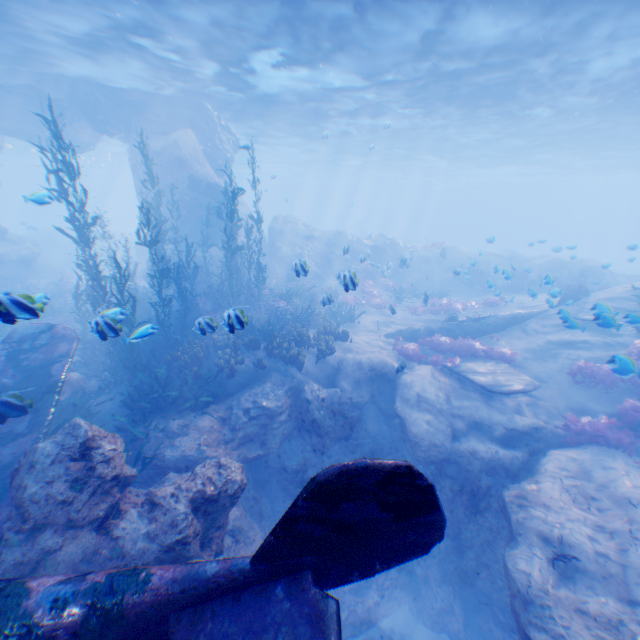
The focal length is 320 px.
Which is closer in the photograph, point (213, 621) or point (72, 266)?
point (213, 621)

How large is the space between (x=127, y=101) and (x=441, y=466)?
25861 mm

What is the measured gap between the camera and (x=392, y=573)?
37.1 feet

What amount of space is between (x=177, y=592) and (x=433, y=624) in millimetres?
12278

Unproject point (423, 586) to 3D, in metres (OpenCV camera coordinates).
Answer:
(3.59, 9.24, 11.09)

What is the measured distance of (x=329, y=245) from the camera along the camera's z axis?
26812 mm

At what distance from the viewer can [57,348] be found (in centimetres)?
816

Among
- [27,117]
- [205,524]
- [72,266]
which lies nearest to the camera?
[205,524]

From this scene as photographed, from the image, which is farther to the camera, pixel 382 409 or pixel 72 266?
pixel 72 266

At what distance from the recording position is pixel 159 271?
10664mm

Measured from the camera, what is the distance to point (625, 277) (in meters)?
22.1

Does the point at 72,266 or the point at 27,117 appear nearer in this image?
the point at 27,117

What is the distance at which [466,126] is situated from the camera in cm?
2581

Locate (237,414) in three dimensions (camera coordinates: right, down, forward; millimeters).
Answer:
(-2475, 2835, 9602)

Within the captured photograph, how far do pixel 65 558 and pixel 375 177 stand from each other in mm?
67992

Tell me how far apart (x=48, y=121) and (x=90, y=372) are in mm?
8070

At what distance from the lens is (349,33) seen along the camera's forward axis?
42.9ft

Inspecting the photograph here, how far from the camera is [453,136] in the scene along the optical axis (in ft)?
95.6

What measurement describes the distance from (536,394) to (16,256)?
3212 cm

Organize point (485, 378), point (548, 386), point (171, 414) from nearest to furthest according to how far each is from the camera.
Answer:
point (171, 414) → point (485, 378) → point (548, 386)

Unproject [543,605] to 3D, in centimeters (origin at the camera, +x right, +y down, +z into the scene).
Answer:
(419, 535, 600)

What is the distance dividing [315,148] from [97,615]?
1591 inches

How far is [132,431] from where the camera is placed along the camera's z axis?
333 inches
